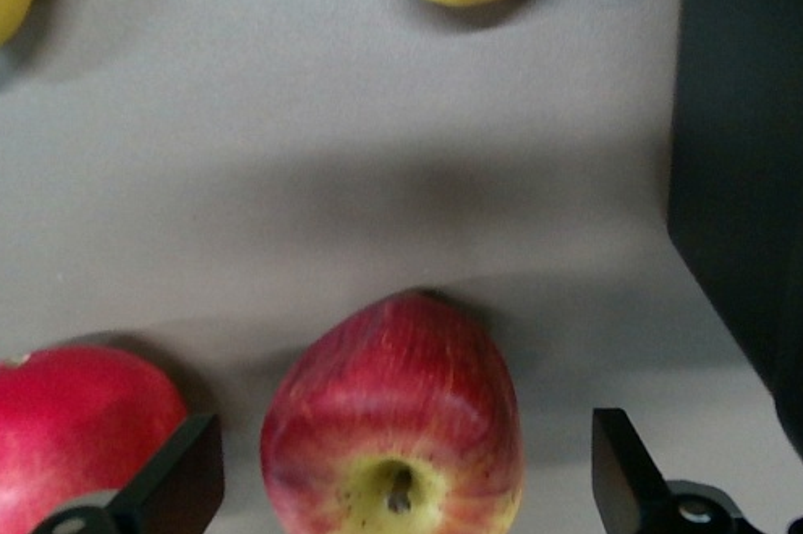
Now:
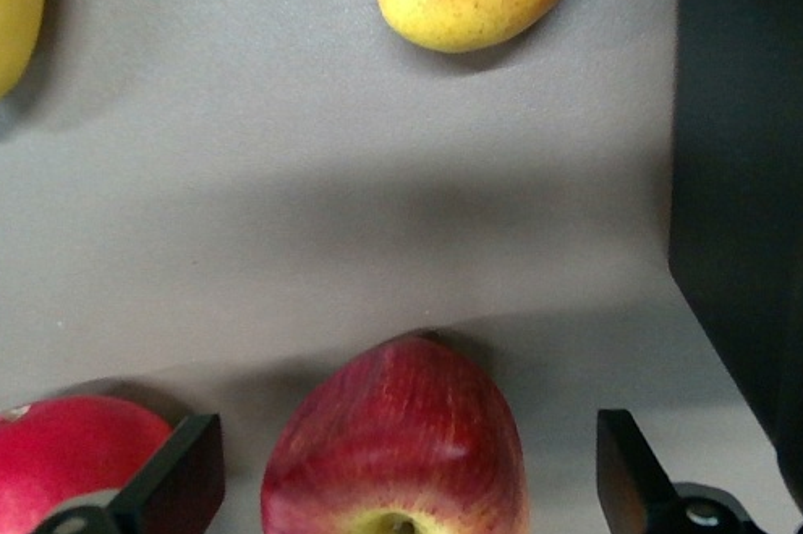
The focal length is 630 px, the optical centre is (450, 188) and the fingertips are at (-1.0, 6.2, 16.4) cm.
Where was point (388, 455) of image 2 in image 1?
[387, 402]
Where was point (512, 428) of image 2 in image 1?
[508, 384]
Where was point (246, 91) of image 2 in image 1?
[248, 45]
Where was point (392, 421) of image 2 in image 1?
[391, 370]
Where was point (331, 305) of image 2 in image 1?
[330, 262]
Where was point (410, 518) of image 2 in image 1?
[407, 465]
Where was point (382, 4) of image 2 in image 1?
out of view
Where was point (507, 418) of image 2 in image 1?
[504, 374]
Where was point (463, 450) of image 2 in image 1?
[461, 399]
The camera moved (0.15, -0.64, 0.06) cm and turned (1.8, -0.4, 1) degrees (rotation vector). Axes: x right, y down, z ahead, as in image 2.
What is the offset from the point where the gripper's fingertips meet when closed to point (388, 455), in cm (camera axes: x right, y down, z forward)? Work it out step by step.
In image 1: (387, 402)
Lens distortion: small
With the camera's turn undone = (387, 402) rotated by (-1.8, 0.4, -1) degrees = (395, 425)
Disparity in y = 425 − 455 = -30 px
Pixels from centre = 425 − 188 = 237 px
Depth = (focal length × move down − pixels from centre × move ahead) / disparity = (630 × (-0.64) − 237 × 0.06) / (-30) = (-403.2 − 14.22) / (-30) = -417.42 / (-30) = 13.9 cm
Right of the camera = (x − centre x) × depth / focal length = (388 − 450) × 13.9 / 630 = -1.4 cm
Down from the camera = (y − centre y) × depth / focal length = (455 − 188) × 13.9 / 630 = 5.9 cm
From the fingertips = (right, down, depth) − fingertips = (-1.4, 5.9, 13.9) − (-1.0, 6.2, 16.4) = (-0.4, -0.3, -2.5) cm
Would closing now pinch that exact spot? yes
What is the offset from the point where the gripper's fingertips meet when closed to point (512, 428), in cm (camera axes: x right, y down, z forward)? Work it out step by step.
In image 1: (508, 384)
Lens distortion: small
With the camera's turn undone = (508, 384) rotated by (-1.8, 0.4, -1) degrees = (517, 405)
Disparity in y = 405 − 428 = -23 px
Pixels from centre = 405 − 188 = 217 px
Depth = (focal length × move down − pixels from centre × move ahead) / disparity = (630 × (-0.64) − 217 × 0.06) / (-23) = (-403.2 − 13.02) / (-23) = -416.22 / (-23) = 18.1 cm
Right of the camera = (x − centre x) × depth / focal length = (512 − 450) × 18.1 / 630 = 1.8 cm
Down from the camera = (y − centre y) × depth / focal length = (428 − 188) × 18.1 / 630 = 6.9 cm
From the fingertips = (right, down, depth) − fingertips = (1.8, 6.9, 18.1) − (-1.0, 6.2, 16.4) = (2.8, 0.7, 1.7) cm
Would closing now pinch that exact spot? no
